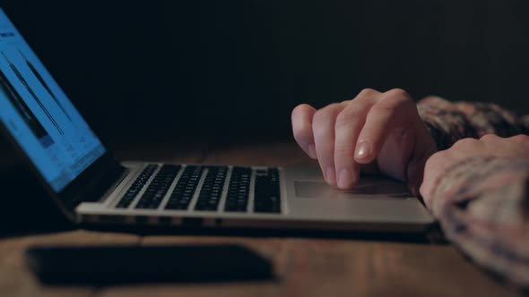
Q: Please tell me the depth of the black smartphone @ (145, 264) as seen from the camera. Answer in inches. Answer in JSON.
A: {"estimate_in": 17}
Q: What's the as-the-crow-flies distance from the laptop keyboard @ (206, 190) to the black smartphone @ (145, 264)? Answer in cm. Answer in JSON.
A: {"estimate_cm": 11}
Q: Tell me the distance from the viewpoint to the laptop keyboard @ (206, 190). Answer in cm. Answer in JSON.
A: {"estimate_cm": 52}
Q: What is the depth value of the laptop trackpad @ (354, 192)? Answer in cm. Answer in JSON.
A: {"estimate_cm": 54}
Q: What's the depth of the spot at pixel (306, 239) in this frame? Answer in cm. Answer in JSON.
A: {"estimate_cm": 48}
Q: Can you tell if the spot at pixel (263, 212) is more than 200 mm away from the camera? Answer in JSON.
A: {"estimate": true}
